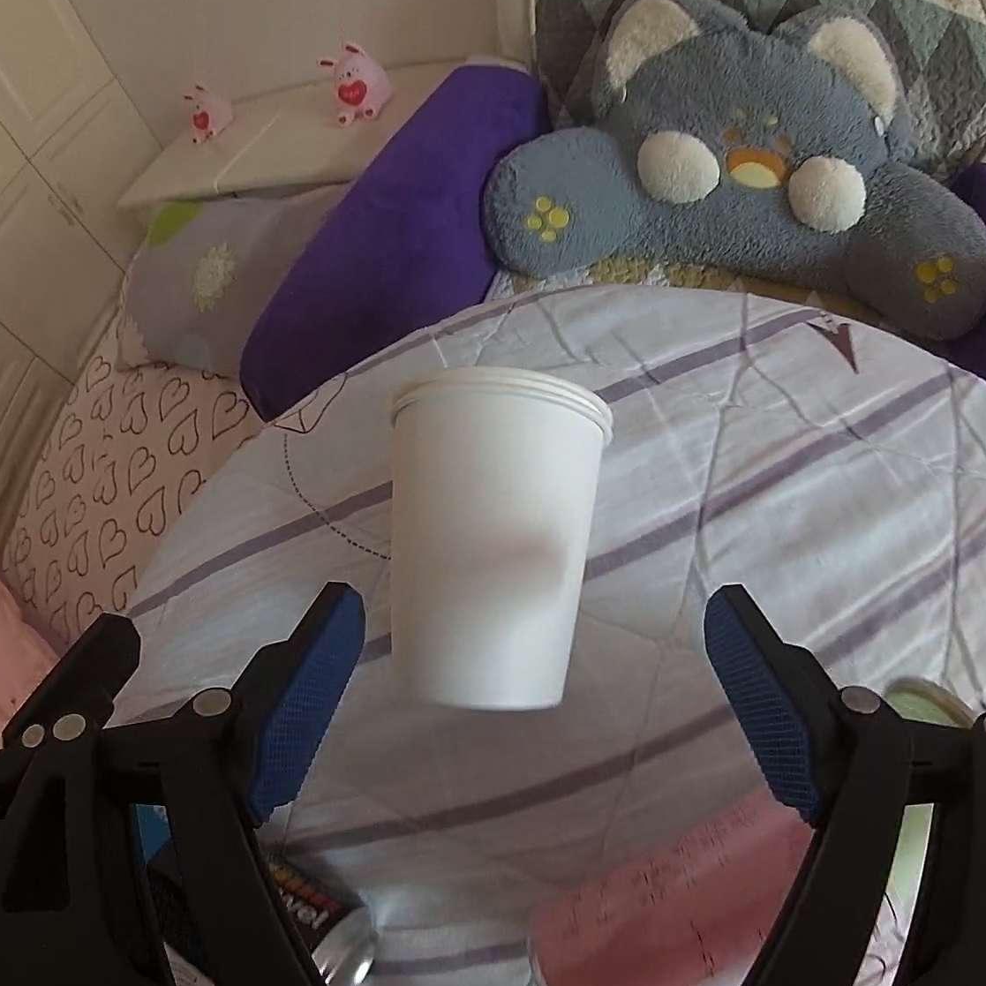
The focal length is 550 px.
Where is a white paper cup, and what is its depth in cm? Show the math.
Pixel: (493, 544)
Endpoints: (497, 711), (503, 368)
Apparent span = √((503 - 497)² + (711 - 368)²) = 343 px
True span ≈ 9.3 cm
Depth = focal length · true span / apparent span = 550 · 9.3 / 343 = 14.9 cm
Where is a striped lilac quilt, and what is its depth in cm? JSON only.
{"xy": [850, 517], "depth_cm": 17.7}
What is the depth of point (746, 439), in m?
0.20
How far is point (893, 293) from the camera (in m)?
0.51
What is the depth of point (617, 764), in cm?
15.8
